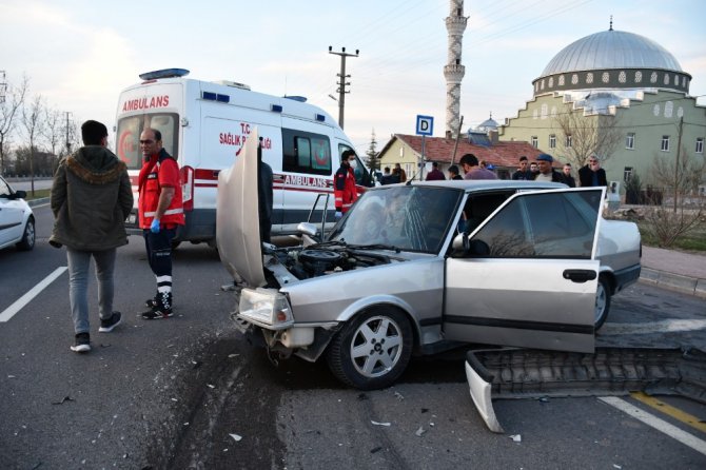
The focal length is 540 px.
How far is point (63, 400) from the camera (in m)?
3.535
